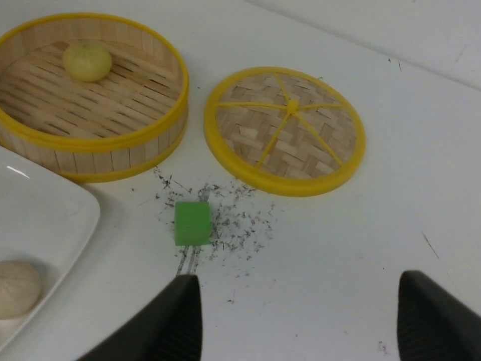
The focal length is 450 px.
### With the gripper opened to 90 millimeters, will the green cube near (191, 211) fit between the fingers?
yes

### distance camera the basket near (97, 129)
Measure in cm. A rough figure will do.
51 centimeters

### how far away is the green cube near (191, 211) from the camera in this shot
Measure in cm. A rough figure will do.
47 centimeters

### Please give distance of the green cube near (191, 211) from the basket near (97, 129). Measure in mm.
151 millimeters

